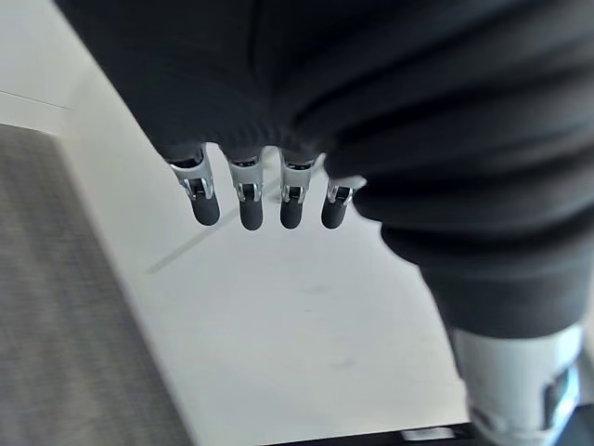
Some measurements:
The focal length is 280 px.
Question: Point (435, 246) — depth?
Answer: I'd say 8.4 centimeters.

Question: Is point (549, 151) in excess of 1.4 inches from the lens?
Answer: yes

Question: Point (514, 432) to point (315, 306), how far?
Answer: Around 51.3 centimeters.

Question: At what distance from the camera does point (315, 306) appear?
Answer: Maybe 58.9 centimeters.

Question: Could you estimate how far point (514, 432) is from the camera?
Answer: Around 8.7 centimeters.

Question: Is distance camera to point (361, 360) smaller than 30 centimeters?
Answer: no

